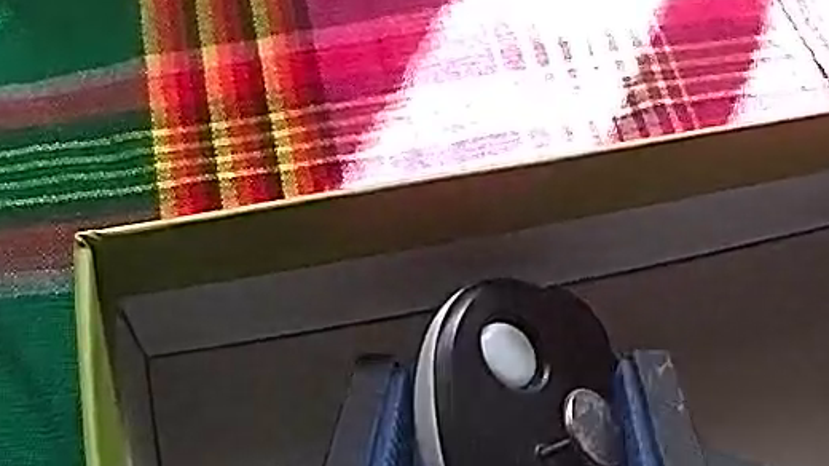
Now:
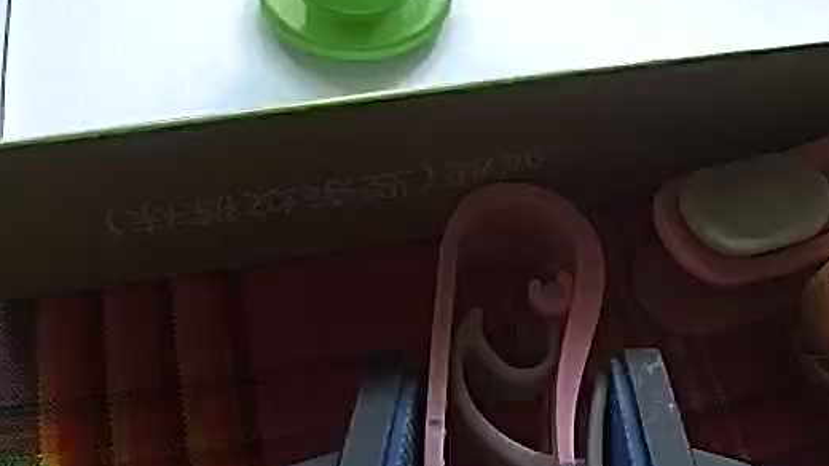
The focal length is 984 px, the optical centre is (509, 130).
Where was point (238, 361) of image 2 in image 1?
out of view
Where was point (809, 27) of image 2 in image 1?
out of view
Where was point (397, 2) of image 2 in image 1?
out of view
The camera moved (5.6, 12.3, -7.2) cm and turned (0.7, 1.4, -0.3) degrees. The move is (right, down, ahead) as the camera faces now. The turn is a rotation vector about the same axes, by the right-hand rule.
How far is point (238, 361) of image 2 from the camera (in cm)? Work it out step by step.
Same point in image 1: out of view, so can't triangulate
Estimated depth ~ 12.9 cm
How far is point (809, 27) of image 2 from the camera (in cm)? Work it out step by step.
Same point in image 1: out of view, so can't triangulate
Estimated depth ~ 18.4 cm
